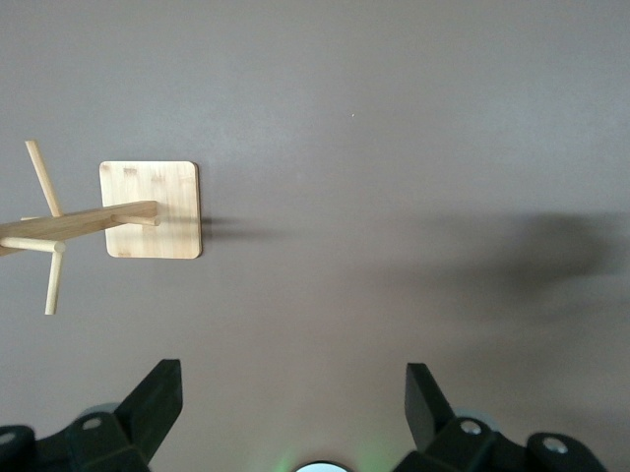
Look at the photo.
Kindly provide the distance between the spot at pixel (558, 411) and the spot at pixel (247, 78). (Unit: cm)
roughly 76.8 cm
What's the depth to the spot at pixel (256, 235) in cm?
Roughly 63.2 cm.
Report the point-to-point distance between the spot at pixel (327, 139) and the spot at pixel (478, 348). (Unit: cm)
About 43.4 cm, straight-line.
